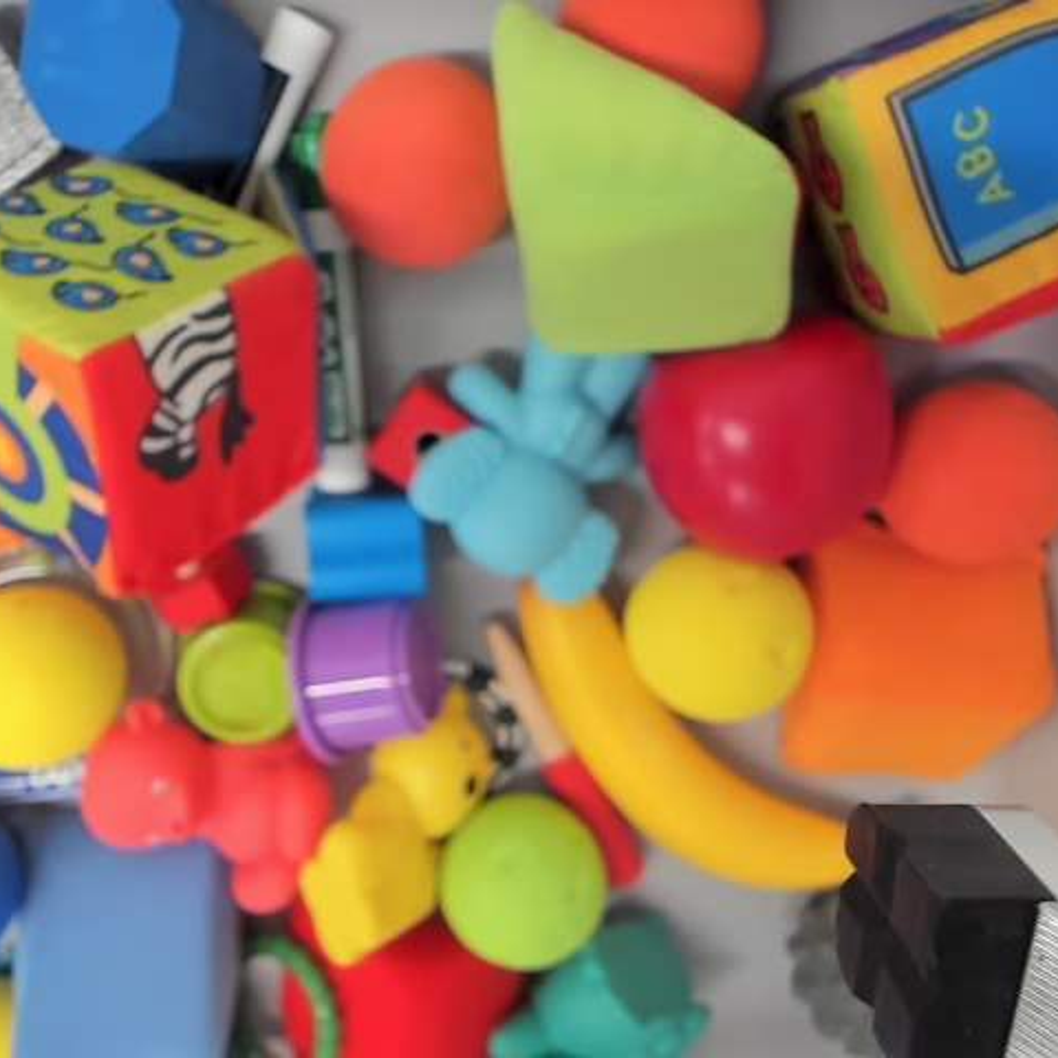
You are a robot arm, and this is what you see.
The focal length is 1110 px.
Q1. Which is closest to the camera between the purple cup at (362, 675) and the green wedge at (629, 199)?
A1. The green wedge

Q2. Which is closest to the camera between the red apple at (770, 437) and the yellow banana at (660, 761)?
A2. The red apple

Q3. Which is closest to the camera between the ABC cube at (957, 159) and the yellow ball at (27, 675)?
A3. The ABC cube

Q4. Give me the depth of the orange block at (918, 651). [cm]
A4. About 37.5 centimeters

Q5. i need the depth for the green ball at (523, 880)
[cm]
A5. About 38.9 centimeters

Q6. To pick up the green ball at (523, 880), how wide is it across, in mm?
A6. About 60 millimeters

